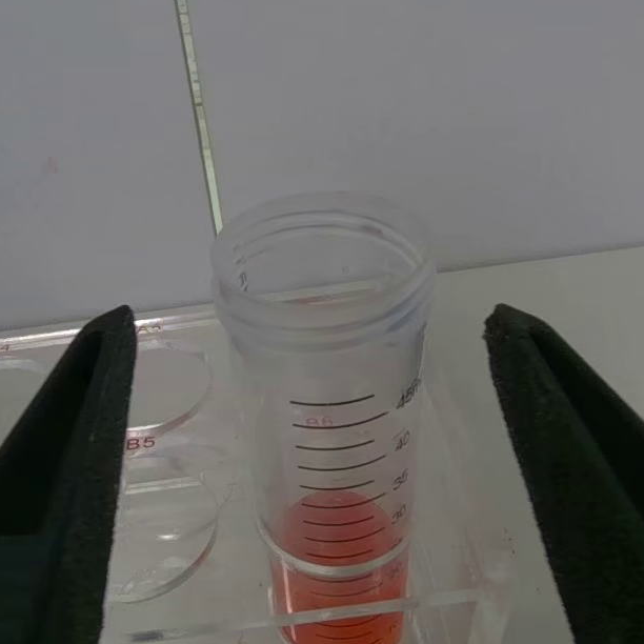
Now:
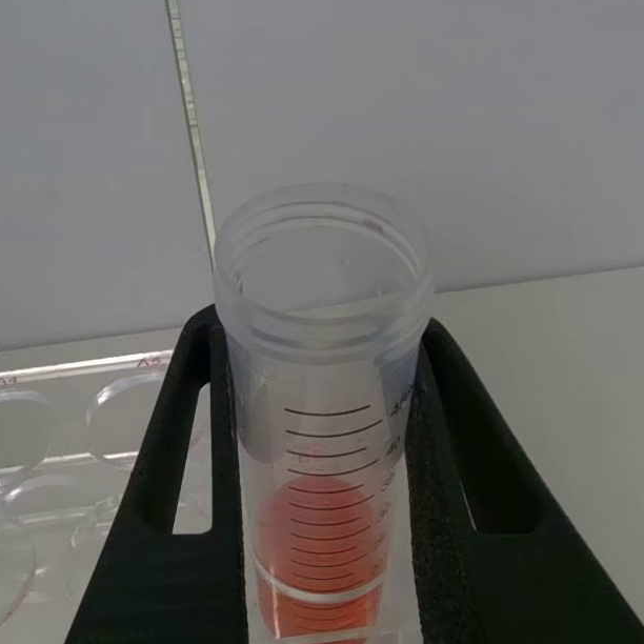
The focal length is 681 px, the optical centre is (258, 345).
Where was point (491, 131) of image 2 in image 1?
[507, 101]
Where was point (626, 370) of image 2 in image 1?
[640, 353]
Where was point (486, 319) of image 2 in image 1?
[495, 299]
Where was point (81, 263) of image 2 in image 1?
[78, 233]
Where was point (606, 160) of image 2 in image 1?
[624, 136]
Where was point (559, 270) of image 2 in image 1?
[570, 252]
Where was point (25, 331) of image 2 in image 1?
[19, 304]
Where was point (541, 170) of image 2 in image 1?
[556, 145]
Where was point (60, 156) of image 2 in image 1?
[58, 117]
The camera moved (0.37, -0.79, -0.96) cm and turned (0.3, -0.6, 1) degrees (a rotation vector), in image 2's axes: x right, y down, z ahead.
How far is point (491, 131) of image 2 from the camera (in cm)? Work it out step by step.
Match in image 1: (507, 101)
Lens distortion: small
With the camera's turn undone = (507, 101) rotated by (-0.3, 0.6, -1) degrees = (510, 100)
Disparity in y = 100 - 131 = -31 px
Pixels from centre = 100 - 345 = -245 px
Depth = (focal length * move down - pixels from centre * move ahead) / disparity = (681 * (-0.79) - (-245) * (-0.96)) / (-31) = (-537.99 - 235.2) / (-31) = -773.19 / (-31) = 24.9 cm
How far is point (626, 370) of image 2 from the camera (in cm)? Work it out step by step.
Match in image 1: (640, 353)
Lens distortion: small
With the camera's turn undone = (640, 353) rotated by (-0.3, 0.6, -1) degrees = (650, 350)
Disparity in x = 650 - 626 = 24 px
Pixels from centre = 650 - 258 = 392 px
Depth = (focal length * move right - pixels from centre * move ahead) / disparity = (681 * 0.37 - 392 * (-0.96)) / 24 = (251.97 - (-376.32)) / 24 = 628.29 / 24 = 26.2 cm
